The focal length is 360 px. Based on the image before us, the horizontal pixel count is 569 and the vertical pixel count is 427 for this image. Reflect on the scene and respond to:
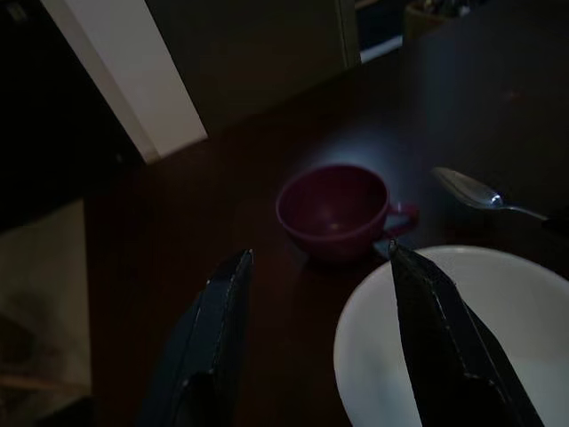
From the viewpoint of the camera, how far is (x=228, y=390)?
76 millimetres

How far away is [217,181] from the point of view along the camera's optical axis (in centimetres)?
48.7

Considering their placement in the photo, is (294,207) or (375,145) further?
(375,145)

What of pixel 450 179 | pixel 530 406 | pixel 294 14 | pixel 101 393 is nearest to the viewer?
pixel 530 406

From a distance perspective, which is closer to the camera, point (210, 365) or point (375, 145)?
point (210, 365)

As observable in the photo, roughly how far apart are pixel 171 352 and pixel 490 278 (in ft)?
0.777

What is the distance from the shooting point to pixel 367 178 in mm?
320

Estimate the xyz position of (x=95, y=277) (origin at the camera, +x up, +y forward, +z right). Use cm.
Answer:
(-7.5, 41.6, -22.0)

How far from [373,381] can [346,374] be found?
21mm

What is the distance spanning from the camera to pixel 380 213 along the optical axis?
28.6cm

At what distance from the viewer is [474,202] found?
12.82 inches

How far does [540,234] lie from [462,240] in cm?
5.9

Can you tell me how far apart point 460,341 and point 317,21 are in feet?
3.176

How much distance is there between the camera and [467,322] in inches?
2.93

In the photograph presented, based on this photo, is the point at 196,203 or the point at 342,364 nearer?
the point at 342,364

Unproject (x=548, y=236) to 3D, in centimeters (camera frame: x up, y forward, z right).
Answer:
(-2.0, 29.6, 21.2)

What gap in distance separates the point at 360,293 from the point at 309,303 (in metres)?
0.067

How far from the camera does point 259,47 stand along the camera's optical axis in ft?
2.882

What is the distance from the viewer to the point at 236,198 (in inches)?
17.62

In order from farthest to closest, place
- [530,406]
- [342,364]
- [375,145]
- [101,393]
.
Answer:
[375,145] > [101,393] > [342,364] > [530,406]

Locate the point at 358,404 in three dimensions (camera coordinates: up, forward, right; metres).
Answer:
(-0.111, 0.209, 0.041)

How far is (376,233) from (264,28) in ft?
2.402

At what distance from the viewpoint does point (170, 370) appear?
0.066 m
